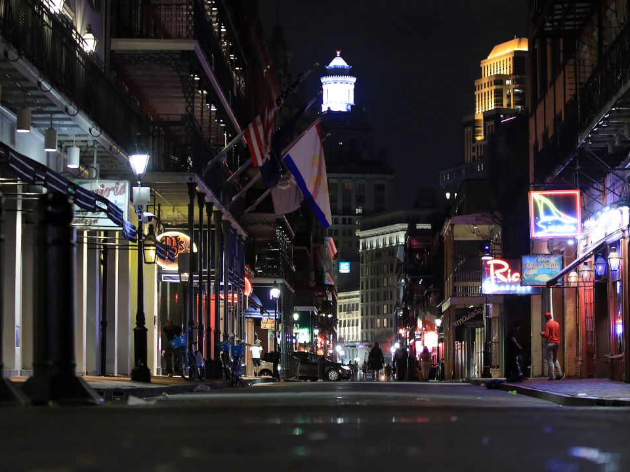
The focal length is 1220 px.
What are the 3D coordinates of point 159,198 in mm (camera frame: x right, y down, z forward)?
(-4602, -1119, 36239)

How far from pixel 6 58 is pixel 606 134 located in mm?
12533

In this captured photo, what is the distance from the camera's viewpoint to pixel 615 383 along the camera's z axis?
83.8 feet

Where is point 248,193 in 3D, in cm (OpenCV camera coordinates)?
(-305, -197, 5594)

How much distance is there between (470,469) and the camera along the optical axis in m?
4.67

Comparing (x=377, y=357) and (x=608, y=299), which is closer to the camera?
(x=608, y=299)

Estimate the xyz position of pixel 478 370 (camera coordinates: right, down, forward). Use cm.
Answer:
(834, 686, 6232)

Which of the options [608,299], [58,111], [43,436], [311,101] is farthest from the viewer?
[311,101]

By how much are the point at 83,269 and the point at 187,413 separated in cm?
1946

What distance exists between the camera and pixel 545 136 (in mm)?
38050

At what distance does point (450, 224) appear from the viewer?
68048 mm

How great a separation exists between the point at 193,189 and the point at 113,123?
5.28 m

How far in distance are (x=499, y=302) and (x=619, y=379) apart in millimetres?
24918

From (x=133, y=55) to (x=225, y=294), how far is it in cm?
984

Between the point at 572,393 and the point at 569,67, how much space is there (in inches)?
704

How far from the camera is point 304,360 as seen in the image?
2220 inches

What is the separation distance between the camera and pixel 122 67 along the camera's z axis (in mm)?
33058

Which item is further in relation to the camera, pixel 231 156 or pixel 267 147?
pixel 231 156

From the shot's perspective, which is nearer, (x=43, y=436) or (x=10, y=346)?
(x=43, y=436)

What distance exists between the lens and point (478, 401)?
15.2m

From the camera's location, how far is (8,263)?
22562 millimetres

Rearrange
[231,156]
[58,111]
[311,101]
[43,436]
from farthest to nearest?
[231,156], [311,101], [58,111], [43,436]

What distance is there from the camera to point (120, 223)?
23072mm
